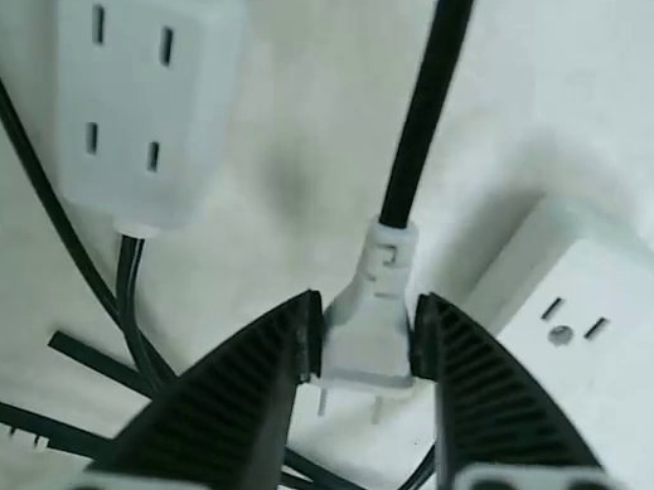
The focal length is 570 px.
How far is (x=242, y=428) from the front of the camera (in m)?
0.094

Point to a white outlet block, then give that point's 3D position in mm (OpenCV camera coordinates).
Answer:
[140, 92], at (-35, -28, 108)

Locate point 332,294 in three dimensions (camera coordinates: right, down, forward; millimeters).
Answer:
(1, 13, 154)

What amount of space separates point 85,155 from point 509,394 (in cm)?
9.1

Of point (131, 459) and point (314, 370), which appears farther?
point (314, 370)

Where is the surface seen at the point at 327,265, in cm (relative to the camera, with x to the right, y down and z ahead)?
(0.0, 0.5, 15.0)

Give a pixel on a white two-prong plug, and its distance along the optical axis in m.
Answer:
(373, 345), 0.121 m

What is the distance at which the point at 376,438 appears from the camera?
0.586 ft

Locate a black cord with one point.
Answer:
(430, 92)

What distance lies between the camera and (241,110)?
13.2 centimetres

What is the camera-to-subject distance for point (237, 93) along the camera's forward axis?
0.425 ft

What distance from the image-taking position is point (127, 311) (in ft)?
0.493

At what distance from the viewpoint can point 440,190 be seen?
0.137m

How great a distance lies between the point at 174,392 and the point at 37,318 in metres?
0.087

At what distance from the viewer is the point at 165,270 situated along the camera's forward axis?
15.5cm

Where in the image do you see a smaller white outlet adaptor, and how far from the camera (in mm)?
(567, 280), 124 mm

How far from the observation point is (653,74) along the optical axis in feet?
0.390

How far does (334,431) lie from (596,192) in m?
0.104

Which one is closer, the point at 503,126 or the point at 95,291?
the point at 503,126

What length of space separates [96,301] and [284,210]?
0.061 m

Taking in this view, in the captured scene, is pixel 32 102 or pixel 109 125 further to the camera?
pixel 32 102
